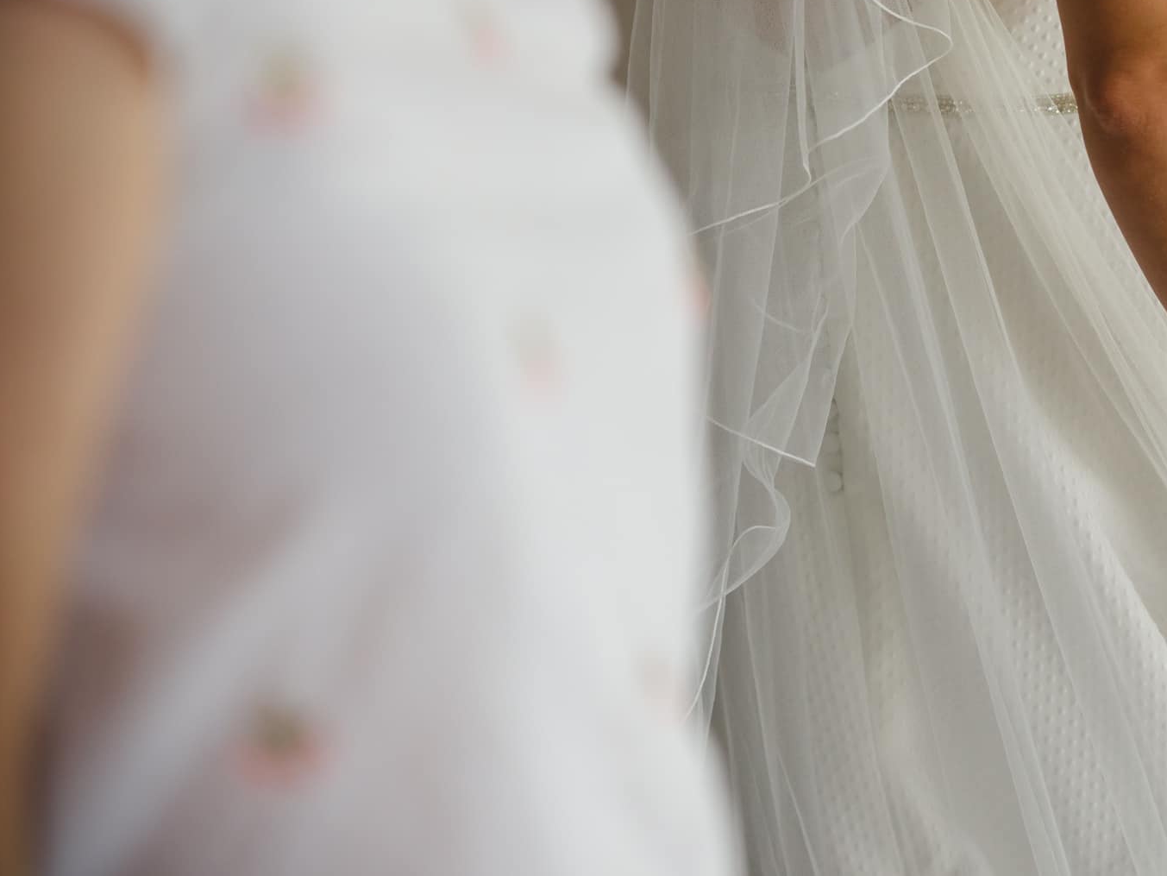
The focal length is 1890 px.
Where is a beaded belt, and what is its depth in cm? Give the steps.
Location: (965, 106)
Edges: (891, 104), (1074, 106)
Size in pixels = sqrt((1074 - 891)**2 + (106 - 104)**2) = 183 px
Actual size ~ 9.5 cm
Distance from the camera = focal length * actual size / size in pixels = 1890 * 9.5 / 183 = 98.1 cm
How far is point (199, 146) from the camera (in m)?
0.513
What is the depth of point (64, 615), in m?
0.505
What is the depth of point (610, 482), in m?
0.552
